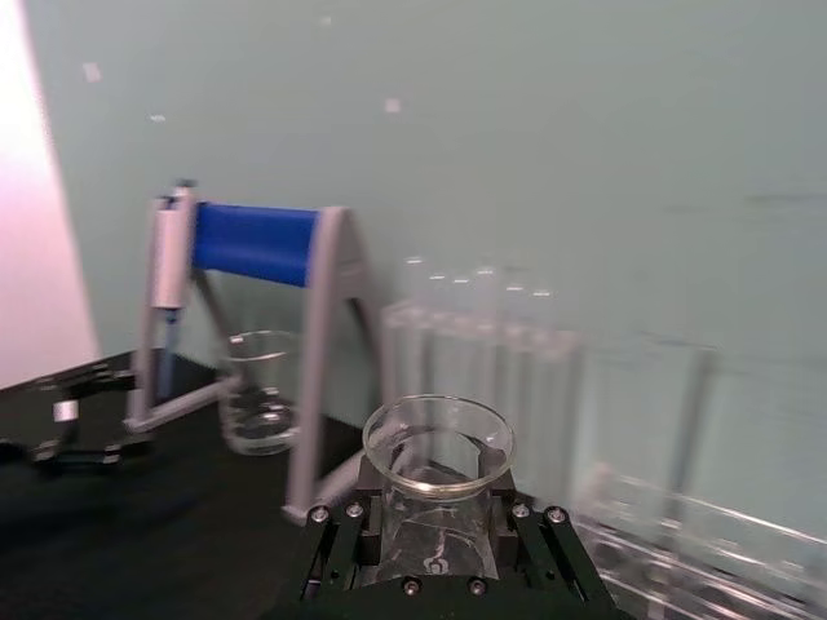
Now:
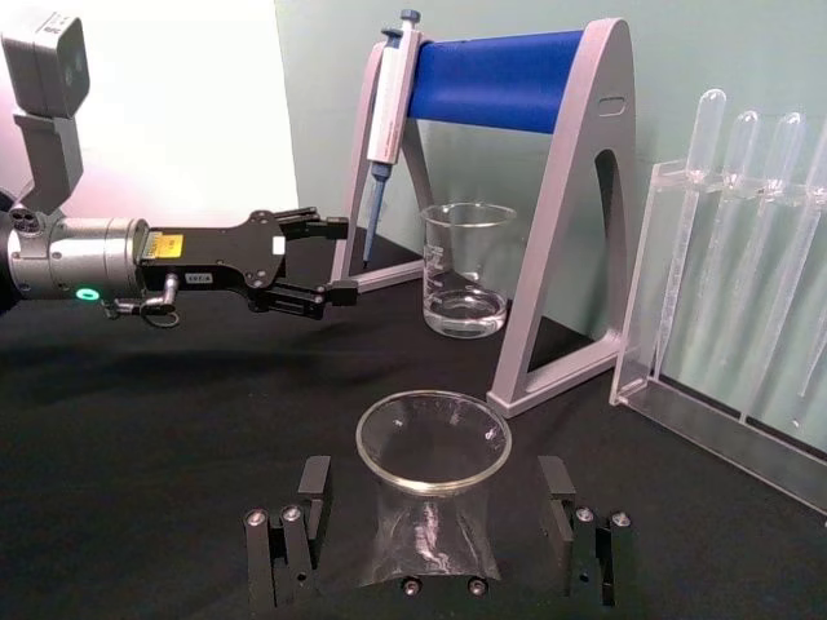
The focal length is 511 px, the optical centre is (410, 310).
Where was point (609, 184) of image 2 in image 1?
[363, 320]
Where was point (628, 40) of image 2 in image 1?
[352, 222]
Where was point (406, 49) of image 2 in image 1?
[184, 211]
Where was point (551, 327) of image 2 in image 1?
[343, 430]
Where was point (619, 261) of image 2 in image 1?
[382, 374]
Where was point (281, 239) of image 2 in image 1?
[66, 404]
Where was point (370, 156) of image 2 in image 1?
[158, 303]
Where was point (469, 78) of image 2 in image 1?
[240, 238]
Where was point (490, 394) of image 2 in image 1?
[284, 508]
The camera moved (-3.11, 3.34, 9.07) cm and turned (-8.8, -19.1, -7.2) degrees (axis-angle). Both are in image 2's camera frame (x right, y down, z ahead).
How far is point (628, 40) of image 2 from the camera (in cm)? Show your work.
In image 1: (352, 222)
Lens distortion: small
With the camera's turn undone = (352, 222) rotated by (8.8, 19.1, 7.2) degrees = (543, 139)
Disparity in y = 139 - 40 = 99 px
Pixels from centre = 139 - 310 = -171 px
Depth = (focal length * move down - pixels from centre * move ahead) / disparity = (511 * 3.34 - (-171) * 9.07) / 99 = (1706.74 - (-1550.97)) / 99 = 3257.71 / 99 = 32.9 cm
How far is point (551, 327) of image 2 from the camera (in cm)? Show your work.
In image 1: (343, 430)
Lens distortion: small
With the camera's turn undone = (343, 430) rotated by (8.8, 19.1, 7.2) degrees = (505, 351)
Disparity in x = 505 - 551 = -46 px
Pixels from centre = 505 - 410 = 95 px
Depth = (focal length * move right - pixels from centre * move ahead) / disparity = (511 * (-3.11) - 95 * 9.07) / (-46) = (-1589.21 - 861.65) / (-46) = -2450.86 / (-46) = 53.3 cm
